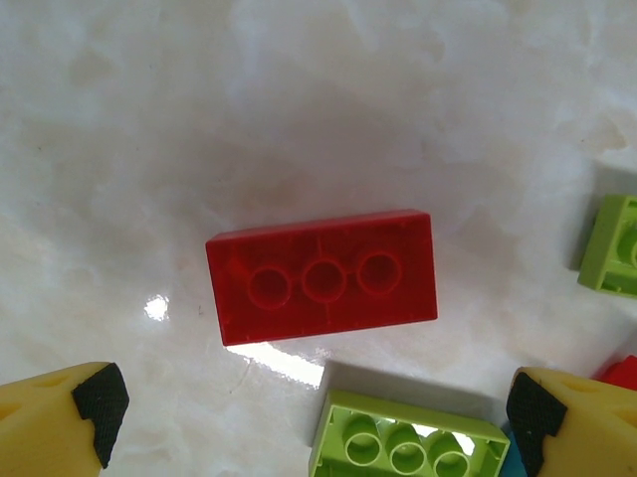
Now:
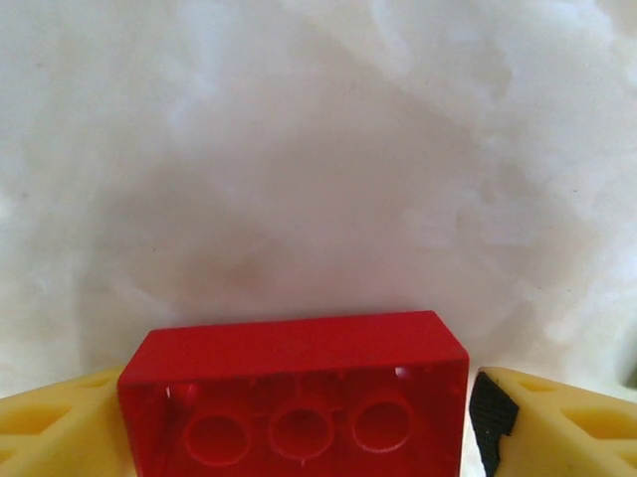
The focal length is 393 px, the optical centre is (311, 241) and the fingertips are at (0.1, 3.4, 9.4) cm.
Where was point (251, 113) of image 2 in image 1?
[279, 87]
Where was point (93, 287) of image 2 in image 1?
[179, 211]
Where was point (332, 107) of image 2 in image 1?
[329, 79]
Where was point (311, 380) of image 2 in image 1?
[328, 244]
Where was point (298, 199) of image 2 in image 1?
[312, 141]
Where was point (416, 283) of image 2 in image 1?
[399, 194]
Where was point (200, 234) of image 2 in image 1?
[250, 168]
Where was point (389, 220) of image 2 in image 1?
[374, 150]
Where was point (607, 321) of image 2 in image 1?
[546, 216]
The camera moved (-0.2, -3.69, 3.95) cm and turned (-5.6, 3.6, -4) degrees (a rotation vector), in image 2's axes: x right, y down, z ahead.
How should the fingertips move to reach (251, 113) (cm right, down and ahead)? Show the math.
Match in image 1: (279, 87)
Lens distortion: small
Without the rotation = (279, 87) rotated by (5.6, -3.6, 4) degrees = (265, 37)
Disparity in y = 37 - 113 = -76 px
Pixels from centre = 37 - 241 = -204 px
Depth = (focal length * move down - pixels from centre * move ahead) / disparity = (393 * (-3.69) - (-204) * 3.95) / (-76) = (-1450.17 - (-805.8)) / (-76) = -644.37 / (-76) = 8.5 cm
Right of the camera = (x - centre x) * depth / focal length = (251 - 311) * 8.5 / 393 = -1.3 cm
Down from the camera = (y - centre y) * depth / focal length = (113 - 241) * 8.5 / 393 = -2.8 cm
Offset = (right, down, depth) - fingertips = (-1.3, -2.8, 8.5) - (0.1, 3.4, 9.4) = (-1.4, -6.2, -0.9) cm
Would the fingertips close on that exact spot? no
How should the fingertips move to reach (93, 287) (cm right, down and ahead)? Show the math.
Match in image 1: (179, 211)
Lens distortion: small
Without the rotation = (179, 211) rotated by (5.6, -3.6, 4) degrees = (153, 160)
Disparity in y = 160 - 287 = -127 px
Pixels from centre = 160 - 241 = -81 px
Depth = (focal length * move down - pixels from centre * move ahead) / disparity = (393 * (-3.69) - (-81) * 3.95) / (-127) = (-1450.17 - (-319.95)) / (-127) = -1130.22 / (-127) = 8.9 cm
Right of the camera = (x - centre x) * depth / focal length = (93 - 311) * 8.9 / 393 = -4.9 cm
Down from the camera = (y - centre y) * depth / focal length = (287 - 241) * 8.9 / 393 = 1.0 cm
Offset = (right, down, depth) - fingertips = (-4.9, 1.0, 8.9) - (0.1, 3.4, 9.4) = (-5.0, -2.4, -0.5) cm
Would the fingertips close on that exact spot? no
